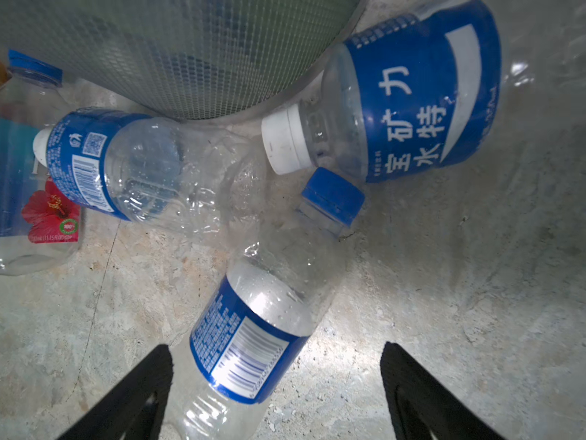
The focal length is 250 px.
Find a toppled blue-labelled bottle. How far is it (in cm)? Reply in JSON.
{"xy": [162, 173], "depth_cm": 12.8}
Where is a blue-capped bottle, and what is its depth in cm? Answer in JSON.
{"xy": [22, 217], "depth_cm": 17.8}
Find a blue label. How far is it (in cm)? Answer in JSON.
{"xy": [425, 58], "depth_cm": 8.5}
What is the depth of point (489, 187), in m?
0.134
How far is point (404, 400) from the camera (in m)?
0.078
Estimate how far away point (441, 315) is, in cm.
14.2
